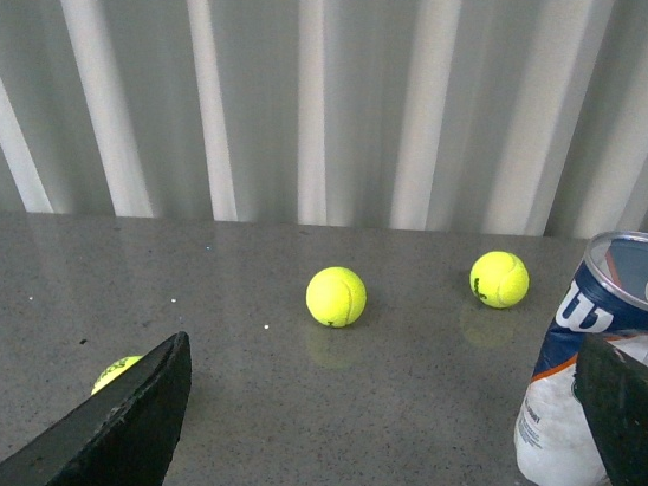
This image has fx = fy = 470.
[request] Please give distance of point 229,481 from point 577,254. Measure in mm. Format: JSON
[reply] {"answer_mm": 592}
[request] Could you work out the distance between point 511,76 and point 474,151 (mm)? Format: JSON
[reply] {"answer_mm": 112}
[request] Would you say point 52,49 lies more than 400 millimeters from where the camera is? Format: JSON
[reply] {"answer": true}
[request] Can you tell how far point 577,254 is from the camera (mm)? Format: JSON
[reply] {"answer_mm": 702}
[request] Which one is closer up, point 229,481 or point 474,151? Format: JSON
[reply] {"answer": "point 229,481"}
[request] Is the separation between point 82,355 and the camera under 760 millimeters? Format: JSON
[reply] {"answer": true}
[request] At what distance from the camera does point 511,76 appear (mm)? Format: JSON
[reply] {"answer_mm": 635}
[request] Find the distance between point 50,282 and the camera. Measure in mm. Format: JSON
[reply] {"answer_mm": 597}
